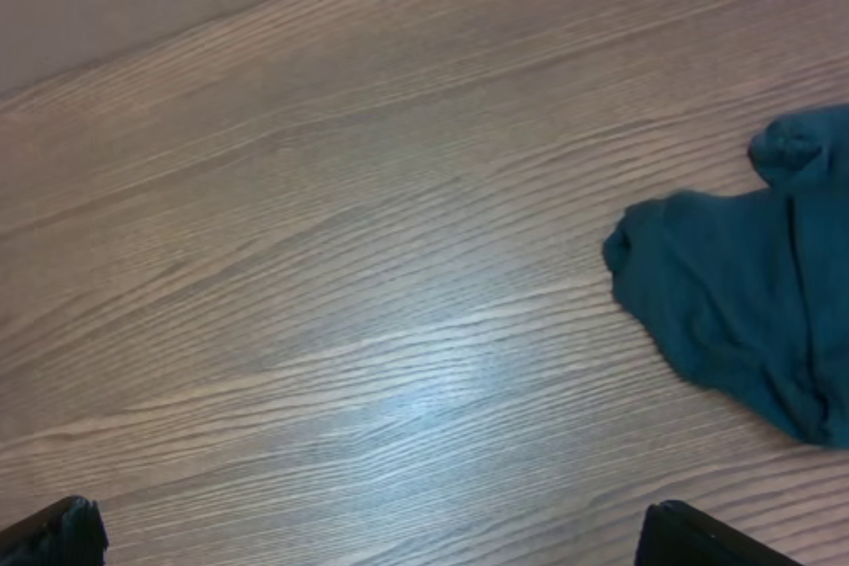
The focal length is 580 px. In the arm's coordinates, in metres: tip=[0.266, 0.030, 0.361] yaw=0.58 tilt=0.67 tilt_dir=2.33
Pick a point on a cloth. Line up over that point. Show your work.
Cloth: pixel (780, 278)
Spot straight below the gripper: (440, 468)
Offset right in the image ≈ 0.252 m
Offset up in the image ≈ 0.136 m
Image right, in the arm's axes = (cos(yaw), sin(yaw)) = (cos(0.58), sin(0.58)) = (0.836, 0.548)
Image up, in the arm's axes = (-sin(yaw), cos(yaw)) = (-0.548, 0.836)
Move = offset right × image right + offset up × image up = 0.252 × (0.836, 0.548) + 0.136 × (-0.548, 0.836) = (0.136, 0.252) m
Goal = tip + move = (0.266, 0.030) + (0.136, 0.252) = (0.402, 0.282) m
Distance to move = √(0.136² + 0.252²) = 0.286 m
Lined up before moving (within 0.02 m)? 0.286 ≥ 0.02, so no
